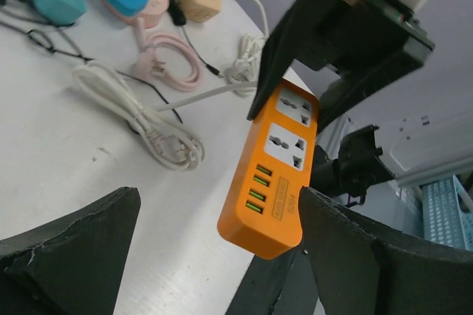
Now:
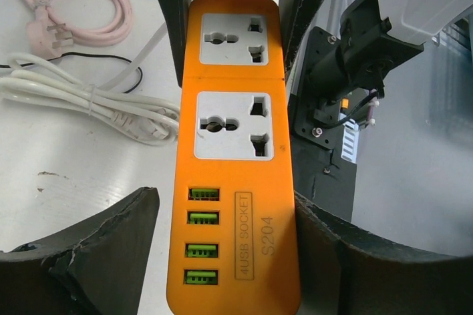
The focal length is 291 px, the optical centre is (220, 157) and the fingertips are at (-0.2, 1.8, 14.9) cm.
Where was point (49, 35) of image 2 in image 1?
[150, 65]
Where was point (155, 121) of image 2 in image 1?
[184, 143]
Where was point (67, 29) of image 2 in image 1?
[161, 67]
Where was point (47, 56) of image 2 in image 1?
[142, 76]
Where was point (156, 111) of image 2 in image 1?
[187, 137]
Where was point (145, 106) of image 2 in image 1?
[180, 131]
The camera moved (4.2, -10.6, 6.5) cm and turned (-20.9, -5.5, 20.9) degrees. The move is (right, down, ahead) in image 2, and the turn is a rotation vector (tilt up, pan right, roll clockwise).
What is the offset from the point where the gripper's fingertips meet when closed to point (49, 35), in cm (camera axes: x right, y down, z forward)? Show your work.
Same point in image 1: (150, 65)
Lens distortion: small
With the camera's turn undone = (150, 65) rotated by (20.9, 5.5, -20.9) degrees = (115, -32)
Shift in y = -32 − 35 = -67 px
Pixels from centre = -32 − 157 = -189 px
Depth = (focal length × move down − pixels from centre × move ahead) / shift = (291 × (-10.6) − (-189) × 6.5) / (-67) = (-3084.6 − (-1228.5)) / (-67) = -1856.1 / (-67) = 27.7 cm
Right of the camera ≈ -16.6 cm
Down from the camera ≈ -11.8 cm
Offset = (right, down, depth) − fingertips = (-16.6, -11.8, 27.7) − (-0.2, 1.8, 14.9) = (-16.4, -13.6, 12.8) cm
Is that point where the fingertips would close? no
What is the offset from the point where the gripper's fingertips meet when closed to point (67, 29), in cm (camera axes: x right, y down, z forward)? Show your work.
Same point in image 1: (161, 67)
Lens distortion: small
With the camera's turn undone = (161, 67) rotated by (20.9, 5.5, -20.9) degrees = (127, -35)
Shift in y = -35 − 29 = -64 px
Pixels from centre = -35 − 157 = -192 px
Depth = (focal length × move down − pixels from centre × move ahead) / shift = (291 × (-10.6) − (-192) × 6.5) / (-64) = (-3084.6 − (-1248)) / (-64) = -1836.6 / (-64) = 28.7 cm
Right of the camera ≈ -15.3 cm
Down from the camera ≈ -12.8 cm
Offset = (right, down, depth) − fingertips = (-15.3, -12.8, 28.7) − (-0.2, 1.8, 14.9) = (-15.1, -14.6, 13.8) cm
Is that point where the fingertips would close? no
